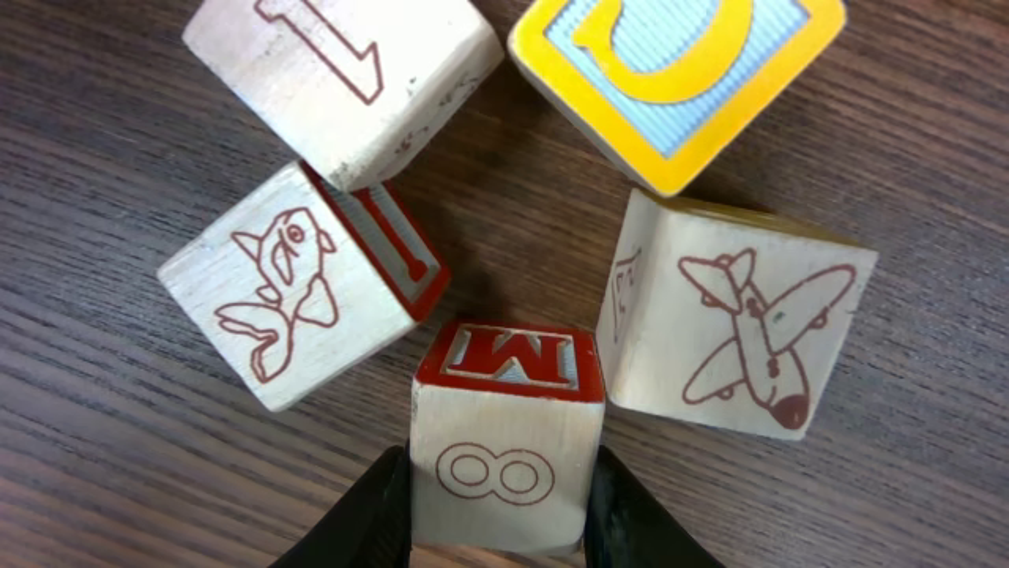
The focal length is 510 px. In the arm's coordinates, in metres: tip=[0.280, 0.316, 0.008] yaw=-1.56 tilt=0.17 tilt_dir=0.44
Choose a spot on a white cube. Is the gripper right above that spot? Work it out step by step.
White cube: at (737, 284)
Going straight down, the gripper lands at: (498, 470)
Offset right in the picture ≈ 0.033 m
Offset up in the picture ≈ 0.040 m
Picture right, in the arm's axes = (cos(yaw), sin(yaw)) = (cos(-1.56), sin(-1.56)) = (0.011, -1.000)
Picture up, in the arm's axes = (-sin(yaw), cos(yaw)) = (1.000, 0.011)
Move = offset right * picture right + offset up * picture up = 0.033 * (0.011, -1.000) + 0.040 * (1.000, 0.011) = (0.040, -0.033) m
New position = tip + move = (0.280, 0.316) + (0.040, -0.033) = (0.320, 0.283) m
Distance to move = sqrt(0.040^2 + (-0.033)^2) = 0.052 m
Lined up (within 0.02 m)? 0.052 >= 0.02, so no
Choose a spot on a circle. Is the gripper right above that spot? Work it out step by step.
Circle: at (470, 463)
Going straight down, the gripper lands at: (498, 470)
Offset right in the picture ≈ -0.004 m
Offset up in the picture ≈ 0.007 m
Picture right, in the arm's axes = (cos(yaw), sin(yaw)) = (cos(-1.56), sin(-1.56)) = (0.011, -1.000)
Picture up, in the arm's axes = (-sin(yaw), cos(yaw)) = (1.000, 0.011)
Move = offset right * picture right + offset up * picture up = -0.004 * (0.011, -1.000) + 0.007 * (1.000, 0.011) = (0.007, 0.004) m
New position = tip + move = (0.280, 0.316) + (0.007, 0.004) = (0.287, 0.320) m
Distance to move = sqrt(0.007^2 + 0.004^2) = 0.008 m
Lined up (within 0.02 m)? 0.008 < 0.02, so yes
